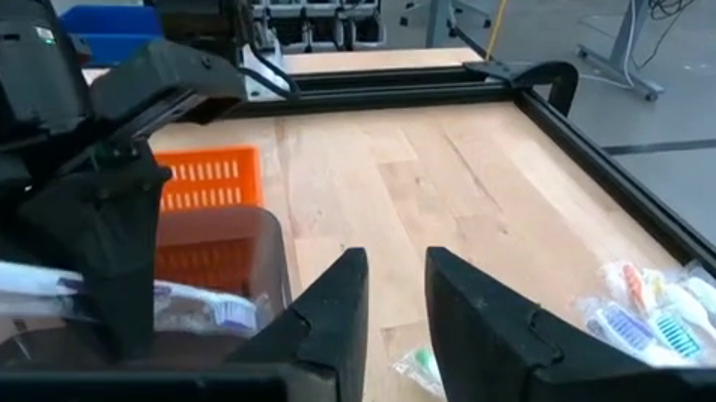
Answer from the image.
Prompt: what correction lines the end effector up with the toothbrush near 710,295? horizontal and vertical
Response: 24.3 centimeters to the right; 13.7 centimeters down.

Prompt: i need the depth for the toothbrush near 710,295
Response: 33.7 centimeters.

